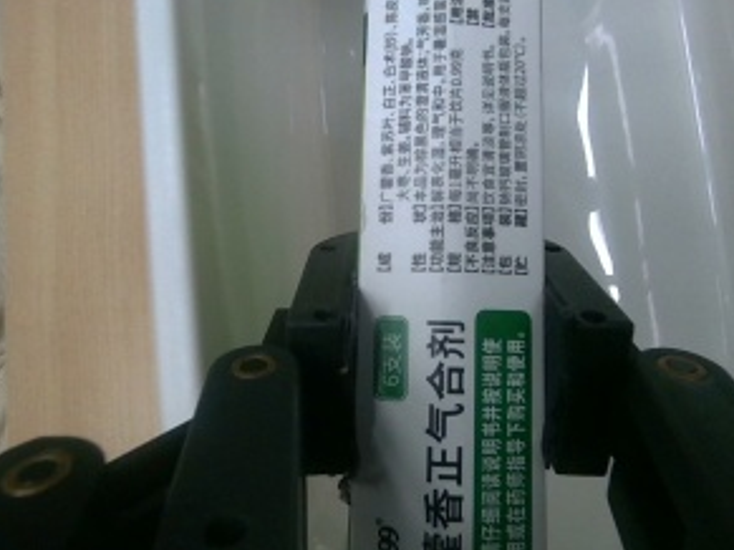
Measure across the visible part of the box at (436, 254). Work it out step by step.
True size ≈ 2.9 cm
Edge pixels: (359, 254), (543, 254)
Size in pixels = 543 - 359 = 184 px
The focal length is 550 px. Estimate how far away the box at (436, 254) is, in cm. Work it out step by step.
Distance from the camera = focal length · true size / size in pixels = 550 · 2.9 / 184 = 8.7 cm
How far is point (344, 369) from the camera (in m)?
0.078
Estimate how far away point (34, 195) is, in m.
0.234
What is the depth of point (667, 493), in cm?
5.7
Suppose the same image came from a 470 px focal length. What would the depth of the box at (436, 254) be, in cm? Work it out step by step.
Distance from the camera = focal length · true size / size in pixels = 470 · 2.9 / 184 = 7.4 cm
